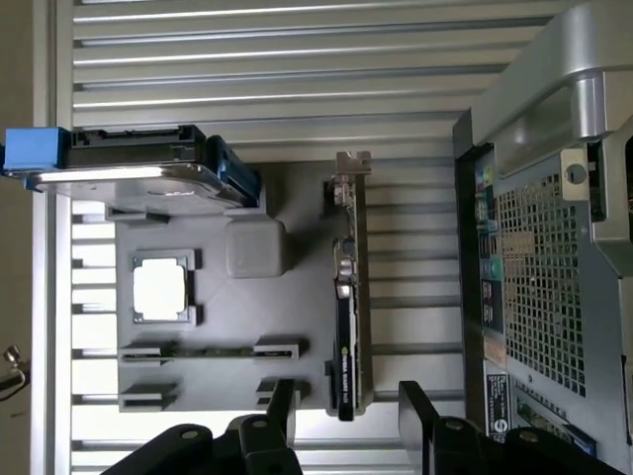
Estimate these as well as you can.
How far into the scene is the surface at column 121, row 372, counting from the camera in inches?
Roughly 13 inches.
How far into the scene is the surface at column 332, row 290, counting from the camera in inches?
Roughly 13 inches.
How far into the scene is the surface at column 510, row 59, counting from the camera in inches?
Roughly 13 inches.
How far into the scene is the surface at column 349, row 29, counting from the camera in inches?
Roughly 13 inches.
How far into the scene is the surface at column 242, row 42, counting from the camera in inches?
Roughly 14 inches.
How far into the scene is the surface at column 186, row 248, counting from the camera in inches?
Roughly 13 inches.
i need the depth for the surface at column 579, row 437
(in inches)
Roughly 7 inches.
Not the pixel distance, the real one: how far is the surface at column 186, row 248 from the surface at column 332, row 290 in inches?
Roughly 5 inches.
